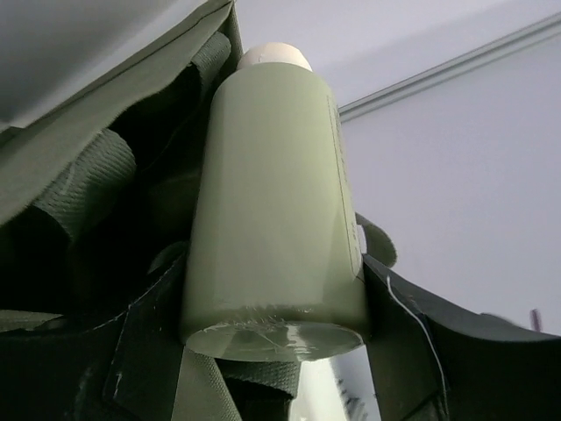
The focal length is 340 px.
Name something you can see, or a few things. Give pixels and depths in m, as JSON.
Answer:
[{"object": "pale bottle", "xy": [272, 202], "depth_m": 0.118}]

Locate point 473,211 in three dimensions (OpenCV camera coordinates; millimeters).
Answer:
(411, -4, 725)

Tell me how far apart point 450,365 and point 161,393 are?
3.03 inches

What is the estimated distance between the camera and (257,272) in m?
0.106

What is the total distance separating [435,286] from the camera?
2.598 feet

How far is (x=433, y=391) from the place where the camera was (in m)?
0.069

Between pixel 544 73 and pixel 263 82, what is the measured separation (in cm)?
71.7

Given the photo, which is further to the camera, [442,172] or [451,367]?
[442,172]

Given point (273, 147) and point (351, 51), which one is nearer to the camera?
point (273, 147)

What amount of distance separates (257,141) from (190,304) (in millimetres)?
65

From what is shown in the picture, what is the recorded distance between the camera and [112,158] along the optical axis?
14.0 centimetres

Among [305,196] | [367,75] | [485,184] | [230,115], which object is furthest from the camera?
[485,184]

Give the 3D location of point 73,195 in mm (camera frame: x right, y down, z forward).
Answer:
(-79, -7, 128)

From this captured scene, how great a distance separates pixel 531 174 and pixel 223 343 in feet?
2.497

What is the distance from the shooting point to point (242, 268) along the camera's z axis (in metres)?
0.107

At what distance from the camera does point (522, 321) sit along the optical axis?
0.726 metres

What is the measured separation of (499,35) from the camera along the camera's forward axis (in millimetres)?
629

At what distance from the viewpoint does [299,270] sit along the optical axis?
4.18 inches
